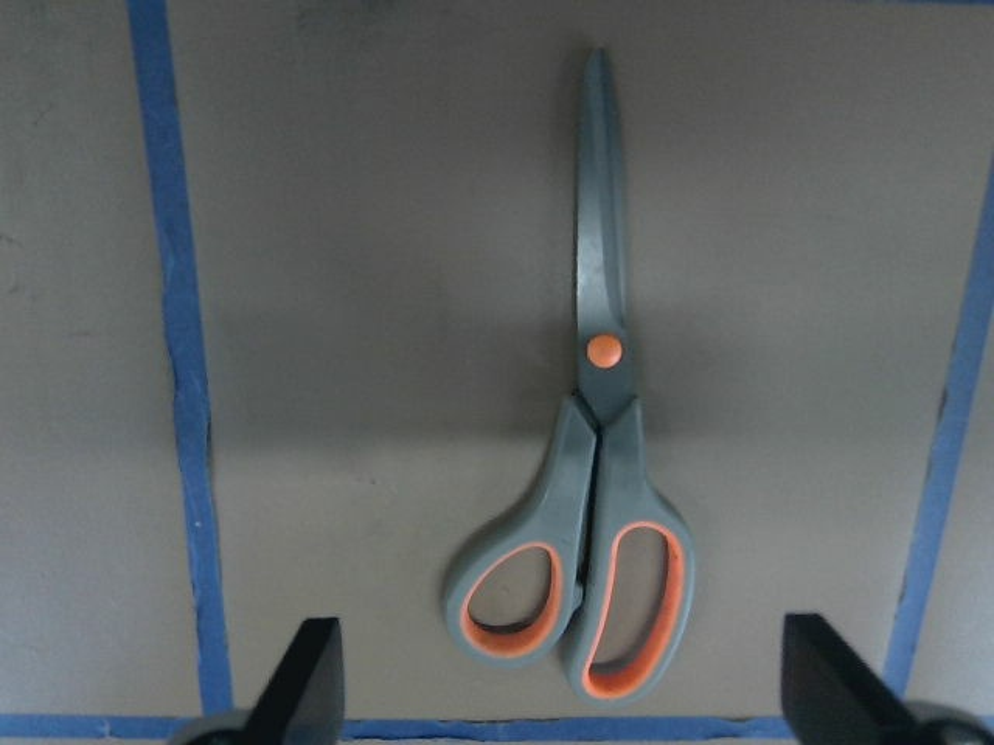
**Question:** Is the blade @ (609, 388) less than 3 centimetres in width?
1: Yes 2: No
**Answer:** 1: Yes

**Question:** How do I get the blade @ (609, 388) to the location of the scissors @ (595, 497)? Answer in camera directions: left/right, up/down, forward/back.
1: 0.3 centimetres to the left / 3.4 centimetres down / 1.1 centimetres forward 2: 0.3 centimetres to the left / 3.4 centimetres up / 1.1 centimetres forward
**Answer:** 1: 0.3 centimetres to the left / 3.4 centimetres down / 1.1 centimetres forward

